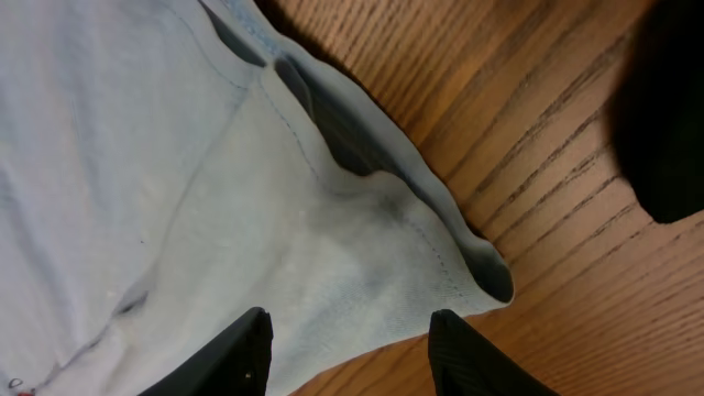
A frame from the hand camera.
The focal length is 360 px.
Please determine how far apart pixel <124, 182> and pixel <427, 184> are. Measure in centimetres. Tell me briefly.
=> Straight-line distance, pixel <124, 182> to pixel <427, 184>: 13 cm.
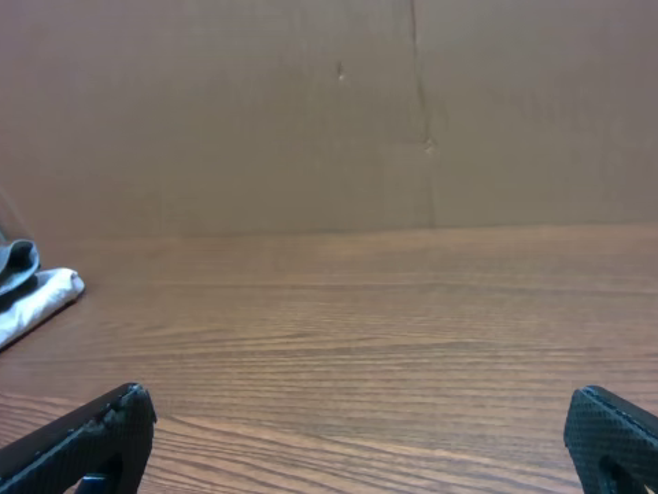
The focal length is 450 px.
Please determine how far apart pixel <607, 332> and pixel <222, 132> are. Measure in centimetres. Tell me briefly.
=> Straight-line distance, pixel <607, 332> to pixel <222, 132>: 55 cm.
